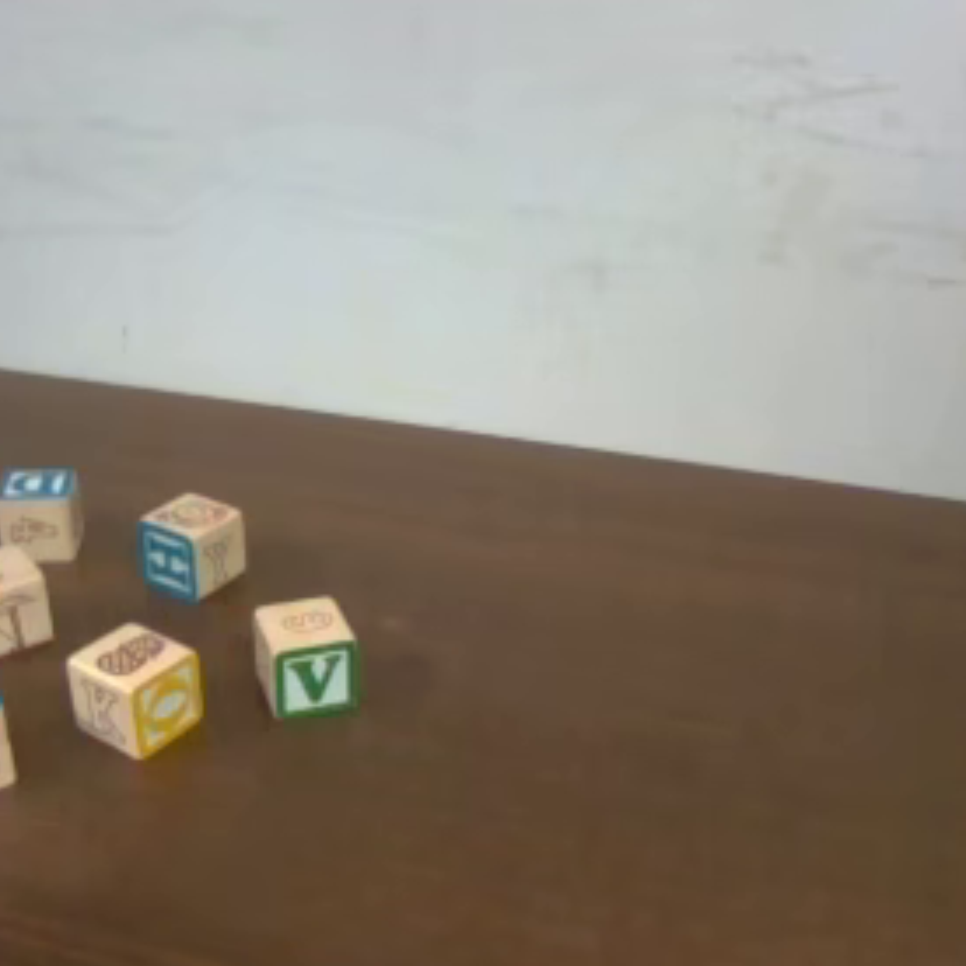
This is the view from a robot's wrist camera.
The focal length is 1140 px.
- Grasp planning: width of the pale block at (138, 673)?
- around 1.8 inches
